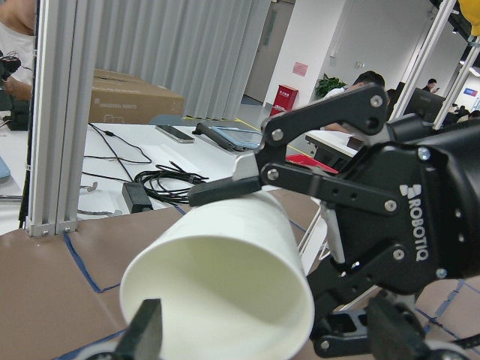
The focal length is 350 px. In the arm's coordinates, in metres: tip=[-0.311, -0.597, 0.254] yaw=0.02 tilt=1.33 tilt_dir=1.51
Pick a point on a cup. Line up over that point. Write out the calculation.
Cup: pixel (223, 270)
Spot straight below the gripper: (268, 306)
Offset right in the picture ≈ -0.023 m
Offset up in the picture ≈ 0.009 m
Picture right, in the arm's axes = (cos(yaw), sin(yaw)) = (cos(0.02), sin(0.02)) = (1.000, 0.020)
Picture up, in the arm's axes = (-sin(yaw), cos(yaw)) = (-0.020, 1.000)
Move = offset right · picture right + offset up · picture up = -0.023 · (1.000, 0.020) + 0.009 · (-0.020, 1.000) = (-0.023, 0.009) m
Target = tip + move = (-0.311, -0.597) + (-0.023, 0.009) = (-0.334, -0.588) m
Length of the move = √((-0.023)² + 0.009²) = 0.025 m
Lined up before the move (within 0.02 m)? 0.025 ≥ 0.02, so no
